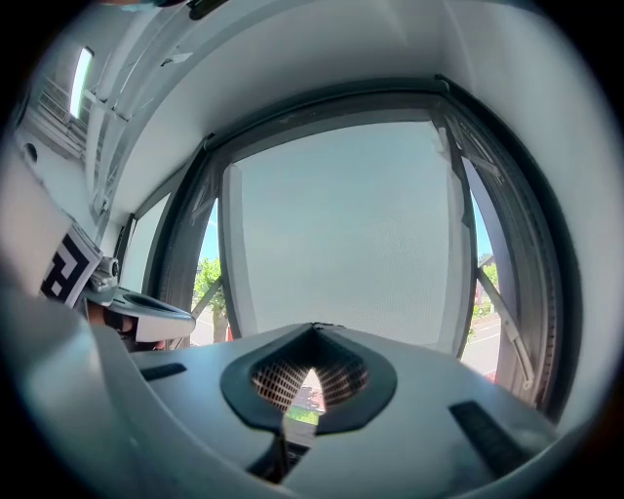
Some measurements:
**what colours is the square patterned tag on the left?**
the tag is black and white.

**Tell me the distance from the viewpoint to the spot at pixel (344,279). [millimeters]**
405 mm

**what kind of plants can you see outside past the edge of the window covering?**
leafy trees or bushes

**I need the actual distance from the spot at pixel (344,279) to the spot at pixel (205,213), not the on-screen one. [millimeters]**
530 mm

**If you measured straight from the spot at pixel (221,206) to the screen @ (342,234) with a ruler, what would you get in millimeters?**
462 mm

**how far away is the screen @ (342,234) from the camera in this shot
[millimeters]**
406 mm

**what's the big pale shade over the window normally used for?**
it's used to block sunlight and give some privacy.

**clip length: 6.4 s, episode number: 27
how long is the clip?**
6.4 s

